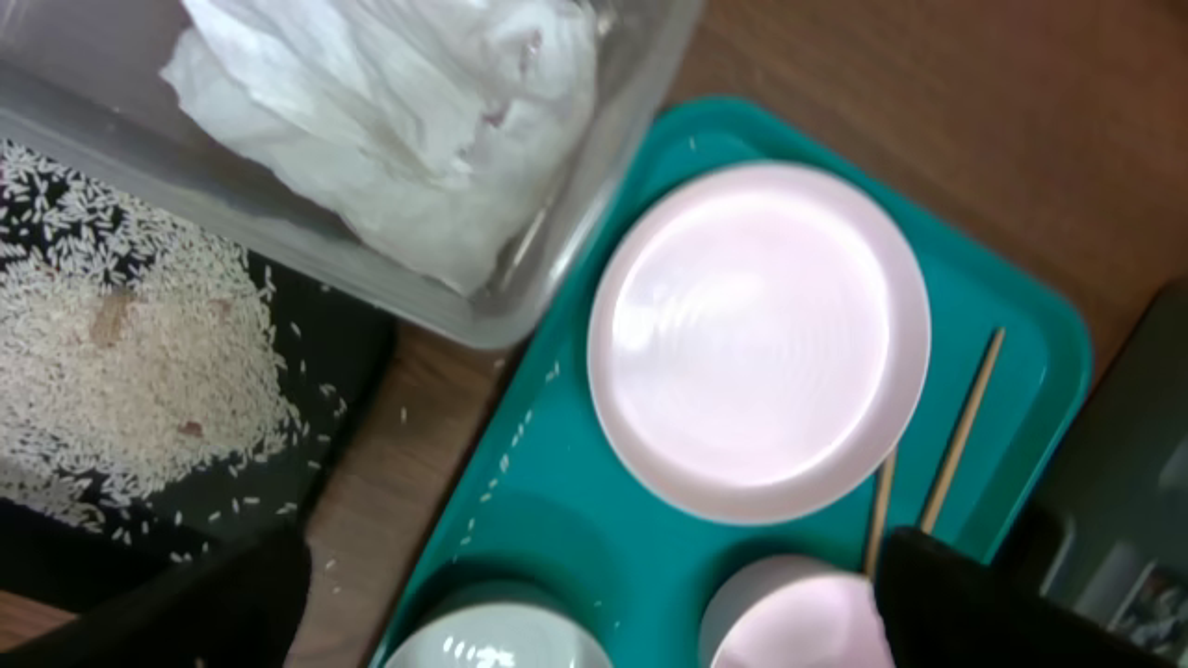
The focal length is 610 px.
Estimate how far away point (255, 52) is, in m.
0.245
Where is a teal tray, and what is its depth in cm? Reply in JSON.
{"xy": [554, 522], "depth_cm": 32.8}
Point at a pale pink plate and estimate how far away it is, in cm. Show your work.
Position in the image: (761, 333)
Endpoints: (759, 164), (759, 522)
Apparent span = 522 − 164 = 358 px
Physical span ≈ 19.2 cm
Distance = focal length × physical span / apparent span = 610 × 19.2 / 358 = 32.7 cm
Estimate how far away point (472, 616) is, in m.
0.283
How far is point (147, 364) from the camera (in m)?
0.282
